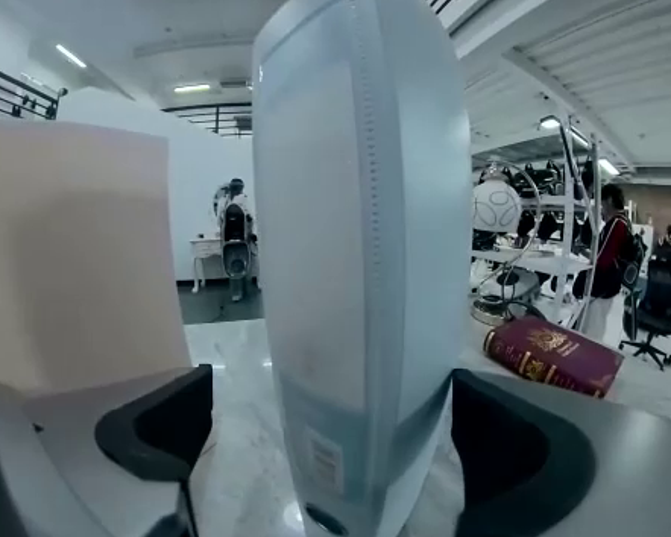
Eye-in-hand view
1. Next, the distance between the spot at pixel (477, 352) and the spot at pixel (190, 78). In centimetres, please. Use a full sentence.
The spot at pixel (477, 352) and the spot at pixel (190, 78) sit about 912 centimetres from each other.
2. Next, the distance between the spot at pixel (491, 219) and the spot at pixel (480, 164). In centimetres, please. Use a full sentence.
The spot at pixel (491, 219) and the spot at pixel (480, 164) sit about 205 centimetres from each other.
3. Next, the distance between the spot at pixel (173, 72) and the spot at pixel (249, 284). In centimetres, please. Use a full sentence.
The spot at pixel (173, 72) and the spot at pixel (249, 284) sit about 729 centimetres from each other.
